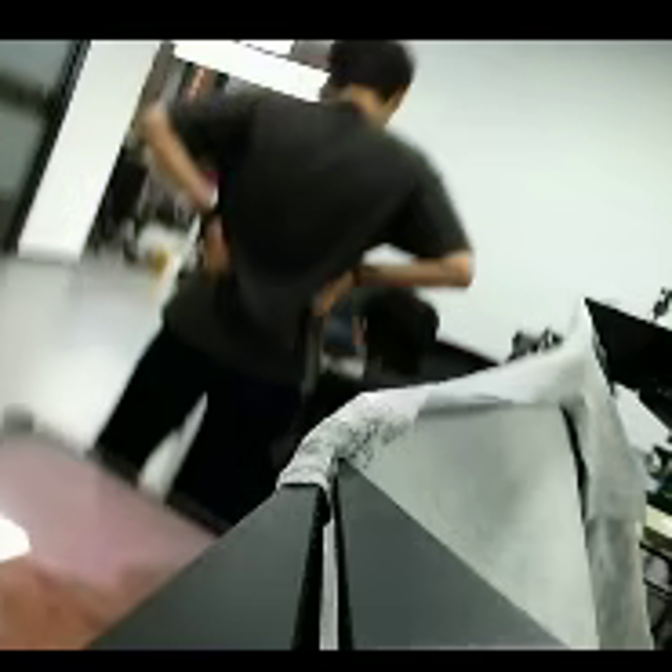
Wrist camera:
**Question:** What depth does the camera see the surface at (x=310, y=270) at? Reply in plain English.
**Answer:** It's about 5.1 ft away.

**Question:** Is the surface at (x=277, y=383) less than 3 ft out from the lens? (yes/no)
**Answer:** no

**Question:** Guess how far the surface at (x=343, y=216) is from the lens. Reply in plain English.
**Answer:** It's roughly 5.1 ft from the lens.

**Question:** Tell me if the surface at (x=306, y=128) is nearer to the camera than 11 ft. (yes/no)
**Answer:** yes

**Question:** depth of the surface at (x=237, y=288)
Reply in plain English.
**Answer:** 5.2 ft from the camera.

**Question:** depth of the surface at (x=259, y=234)
Reply in plain English.
**Answer:** It's roughly 5.1 ft from the lens.

